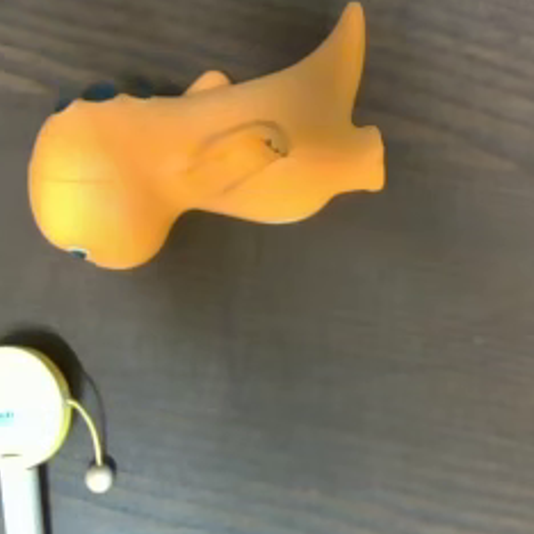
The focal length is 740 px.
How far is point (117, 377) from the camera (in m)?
0.32
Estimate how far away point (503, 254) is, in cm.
34.4
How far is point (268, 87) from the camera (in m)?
0.29
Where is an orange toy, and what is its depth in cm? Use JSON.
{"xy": [252, 149], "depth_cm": 26.1}
